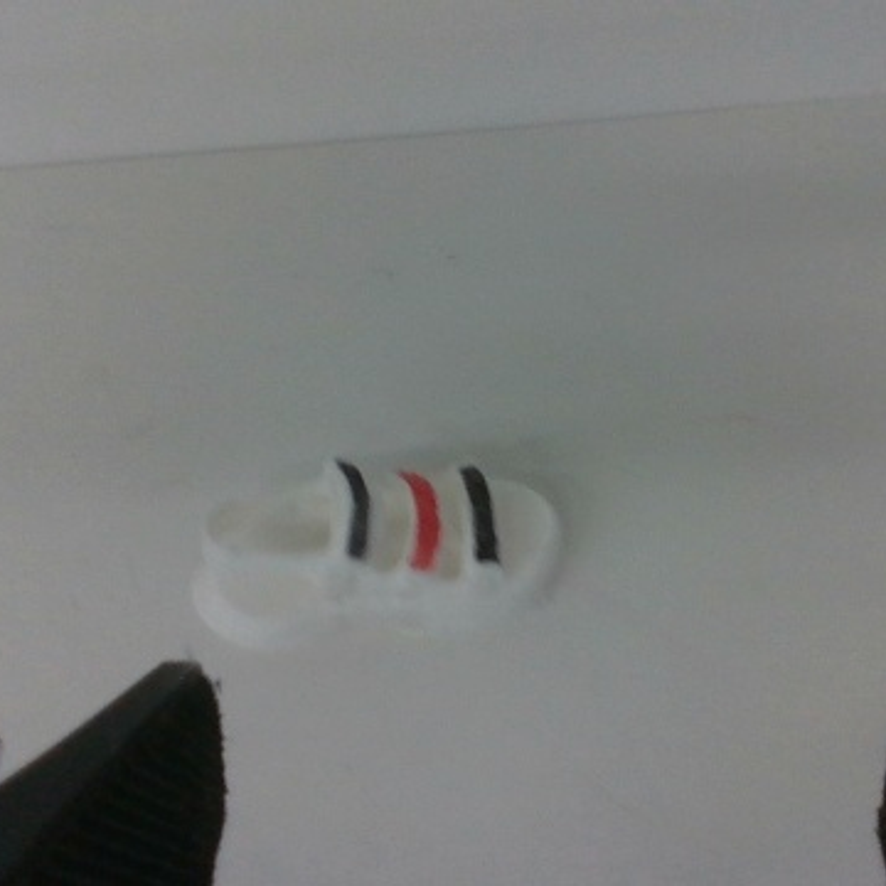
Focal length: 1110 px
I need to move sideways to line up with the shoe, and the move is 50 mm left.
